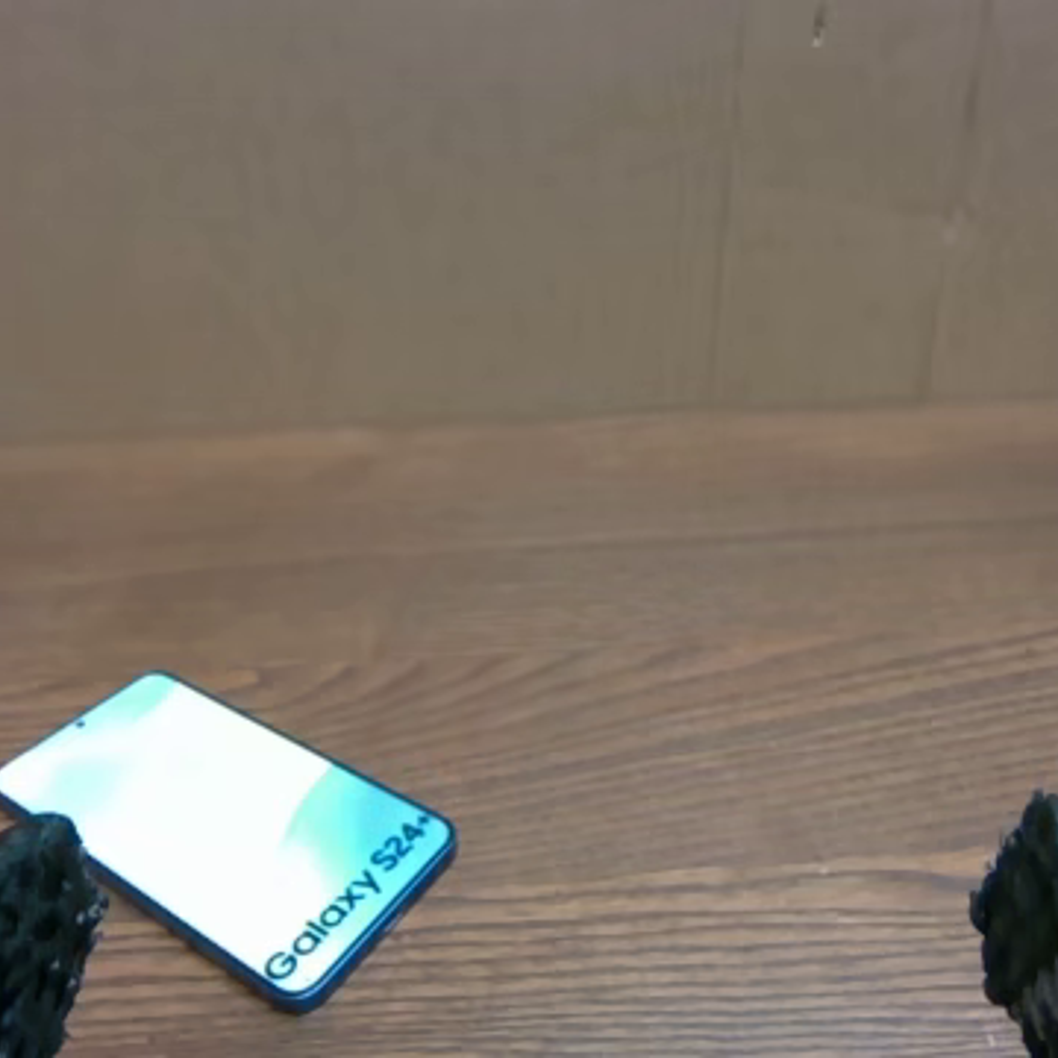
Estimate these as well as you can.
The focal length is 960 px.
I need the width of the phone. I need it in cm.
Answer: The phone has a width of 7 centimetres.
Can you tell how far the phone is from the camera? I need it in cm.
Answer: Measured from the camera, the phone is 31 centimetres away.
